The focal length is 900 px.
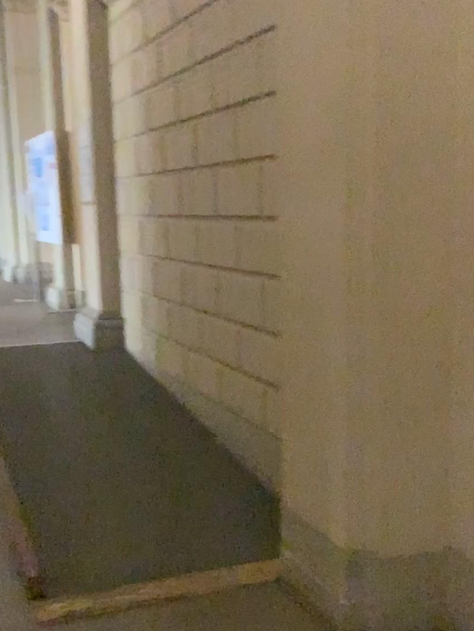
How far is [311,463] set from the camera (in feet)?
10.6

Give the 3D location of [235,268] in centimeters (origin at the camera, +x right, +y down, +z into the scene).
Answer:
(-1, -24, 453)

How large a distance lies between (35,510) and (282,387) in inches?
59.8

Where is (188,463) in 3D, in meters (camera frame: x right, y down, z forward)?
(-0.26, 0.79, 4.78)

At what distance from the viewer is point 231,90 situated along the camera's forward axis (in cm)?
438

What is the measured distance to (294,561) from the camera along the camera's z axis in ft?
11.2

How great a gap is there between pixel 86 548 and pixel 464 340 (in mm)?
1912

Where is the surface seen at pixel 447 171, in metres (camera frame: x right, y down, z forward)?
(0.66, -0.45, 2.84)

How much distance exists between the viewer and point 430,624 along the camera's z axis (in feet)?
10.1

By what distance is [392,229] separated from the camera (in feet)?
9.60

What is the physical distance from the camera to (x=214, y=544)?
387cm

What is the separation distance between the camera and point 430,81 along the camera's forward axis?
2840mm

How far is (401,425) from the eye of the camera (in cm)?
300

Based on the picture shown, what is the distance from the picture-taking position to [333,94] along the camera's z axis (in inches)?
114
